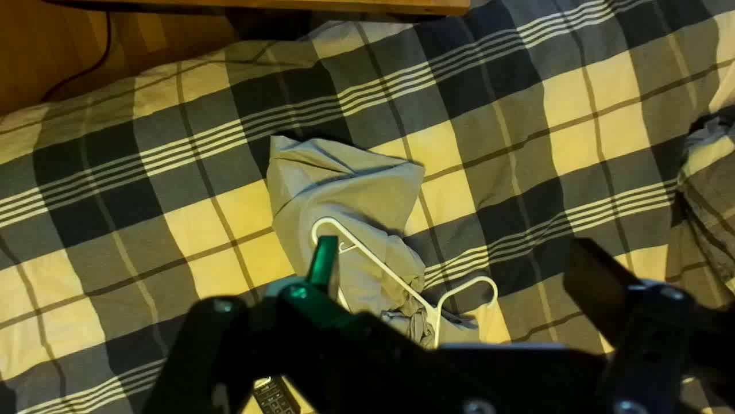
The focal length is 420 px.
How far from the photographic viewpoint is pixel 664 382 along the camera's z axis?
76mm

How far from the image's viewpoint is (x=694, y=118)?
69.2 centimetres

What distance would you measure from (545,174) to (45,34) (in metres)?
1.158

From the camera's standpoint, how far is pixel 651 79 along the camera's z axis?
0.680 metres

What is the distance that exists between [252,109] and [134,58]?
57.2 cm

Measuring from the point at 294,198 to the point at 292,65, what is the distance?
8.14 inches

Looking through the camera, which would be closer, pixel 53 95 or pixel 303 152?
pixel 303 152

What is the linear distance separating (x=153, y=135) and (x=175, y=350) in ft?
2.060

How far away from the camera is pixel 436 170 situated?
67.9cm

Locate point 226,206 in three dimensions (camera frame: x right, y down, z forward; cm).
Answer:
(-22.3, -0.3, 64.7)

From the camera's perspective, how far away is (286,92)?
0.644 m

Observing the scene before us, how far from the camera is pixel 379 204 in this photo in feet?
2.144

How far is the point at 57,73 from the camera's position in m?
1.008

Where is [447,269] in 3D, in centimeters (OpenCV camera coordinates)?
(12.3, 9.9, 69.0)

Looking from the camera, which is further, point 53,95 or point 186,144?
point 53,95

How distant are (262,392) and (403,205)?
0.372 metres

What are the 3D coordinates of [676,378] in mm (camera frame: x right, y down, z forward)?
(57, 32, 79)

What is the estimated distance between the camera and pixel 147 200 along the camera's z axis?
639mm

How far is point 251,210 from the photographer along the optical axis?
65.0cm

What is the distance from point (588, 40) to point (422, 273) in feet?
1.486

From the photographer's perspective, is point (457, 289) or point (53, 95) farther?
point (53, 95)
